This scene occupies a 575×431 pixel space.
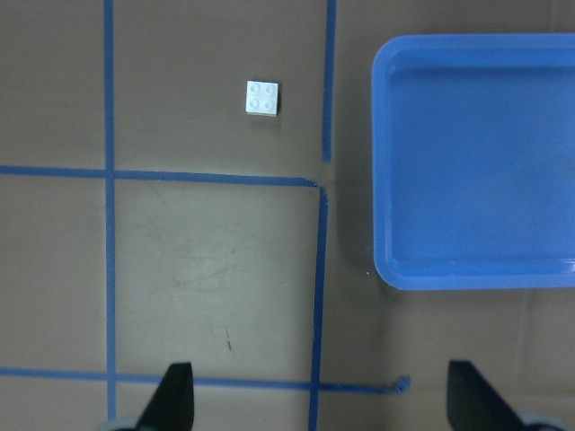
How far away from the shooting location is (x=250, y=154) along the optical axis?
46.3 cm

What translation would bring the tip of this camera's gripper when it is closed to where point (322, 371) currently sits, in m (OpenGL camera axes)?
(0.027, -0.125, -0.332)

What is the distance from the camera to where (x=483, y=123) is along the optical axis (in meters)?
0.456

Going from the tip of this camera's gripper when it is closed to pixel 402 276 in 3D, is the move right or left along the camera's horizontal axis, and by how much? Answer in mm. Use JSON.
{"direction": "right", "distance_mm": 109}

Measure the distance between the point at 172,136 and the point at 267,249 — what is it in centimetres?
16.4

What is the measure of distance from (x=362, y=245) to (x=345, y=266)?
0.031 metres

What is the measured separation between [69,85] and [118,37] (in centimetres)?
7.5

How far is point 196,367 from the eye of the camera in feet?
1.614

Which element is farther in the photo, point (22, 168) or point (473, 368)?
point (22, 168)

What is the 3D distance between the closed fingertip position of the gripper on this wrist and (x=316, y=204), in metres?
0.318

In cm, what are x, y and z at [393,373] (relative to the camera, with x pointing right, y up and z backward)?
(12.2, -18.4, -49.2)

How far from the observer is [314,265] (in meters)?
0.477

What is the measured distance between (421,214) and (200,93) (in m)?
0.279

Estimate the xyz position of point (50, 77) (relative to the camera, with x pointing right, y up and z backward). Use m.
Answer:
(-0.261, 0.153, -0.454)

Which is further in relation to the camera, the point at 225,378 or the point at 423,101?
the point at 225,378

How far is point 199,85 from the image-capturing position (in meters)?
0.455

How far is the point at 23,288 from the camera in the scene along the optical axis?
481 mm

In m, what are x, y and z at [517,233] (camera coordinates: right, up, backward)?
(0.258, -0.019, -0.471)

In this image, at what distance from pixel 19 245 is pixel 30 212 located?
1.64 inches

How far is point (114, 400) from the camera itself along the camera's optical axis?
497mm

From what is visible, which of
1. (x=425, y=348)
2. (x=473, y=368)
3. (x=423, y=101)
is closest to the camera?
(x=473, y=368)

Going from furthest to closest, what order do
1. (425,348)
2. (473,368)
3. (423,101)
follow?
(425,348) > (423,101) > (473,368)

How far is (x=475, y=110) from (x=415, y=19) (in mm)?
118

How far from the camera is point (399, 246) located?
473 mm

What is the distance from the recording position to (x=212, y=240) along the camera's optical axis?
474 mm

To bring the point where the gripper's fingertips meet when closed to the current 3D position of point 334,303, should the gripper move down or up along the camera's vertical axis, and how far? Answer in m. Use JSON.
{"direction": "down", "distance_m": 0.043}

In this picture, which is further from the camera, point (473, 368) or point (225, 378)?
point (225, 378)
